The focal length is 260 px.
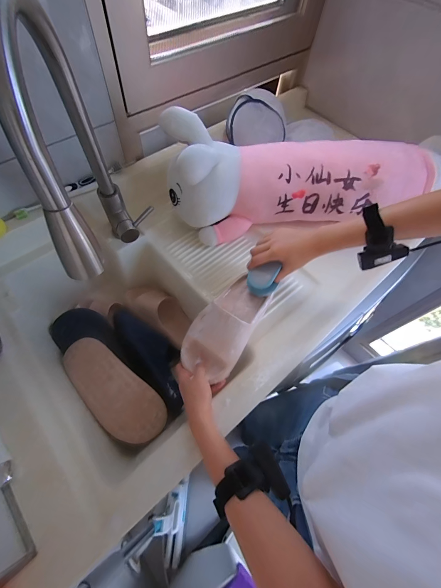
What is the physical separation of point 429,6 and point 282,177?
767 millimetres

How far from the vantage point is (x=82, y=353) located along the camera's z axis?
0.53 m

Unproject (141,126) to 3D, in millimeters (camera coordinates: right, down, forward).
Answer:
(-195, -399, 617)

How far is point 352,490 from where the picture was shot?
0.773ft

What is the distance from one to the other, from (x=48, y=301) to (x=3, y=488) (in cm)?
43.0

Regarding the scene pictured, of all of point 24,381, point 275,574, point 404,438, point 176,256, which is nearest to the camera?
point 404,438

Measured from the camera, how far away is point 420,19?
82.8 centimetres

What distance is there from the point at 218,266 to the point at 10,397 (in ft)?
1.48

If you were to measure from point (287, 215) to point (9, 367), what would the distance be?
62.2 centimetres

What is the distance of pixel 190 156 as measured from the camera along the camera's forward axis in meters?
0.46

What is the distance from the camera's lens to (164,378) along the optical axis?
551mm

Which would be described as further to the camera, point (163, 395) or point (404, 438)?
point (163, 395)

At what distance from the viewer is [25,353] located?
18.19 inches

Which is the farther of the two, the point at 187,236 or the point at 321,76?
the point at 321,76

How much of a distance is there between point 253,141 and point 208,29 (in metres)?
0.26

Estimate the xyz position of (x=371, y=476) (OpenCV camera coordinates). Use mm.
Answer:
(130, 159, 227)

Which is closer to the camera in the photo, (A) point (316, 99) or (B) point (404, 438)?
(B) point (404, 438)

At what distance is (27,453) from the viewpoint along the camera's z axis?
1.177 ft

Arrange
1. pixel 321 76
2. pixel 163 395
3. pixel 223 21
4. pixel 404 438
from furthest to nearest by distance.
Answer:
pixel 321 76 > pixel 223 21 > pixel 163 395 > pixel 404 438

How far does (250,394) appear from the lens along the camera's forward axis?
44.7cm

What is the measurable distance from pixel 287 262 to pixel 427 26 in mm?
978

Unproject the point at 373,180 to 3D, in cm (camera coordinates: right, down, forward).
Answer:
(31.5, -23.4, 56.5)

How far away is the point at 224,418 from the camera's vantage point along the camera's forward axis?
0.42 meters
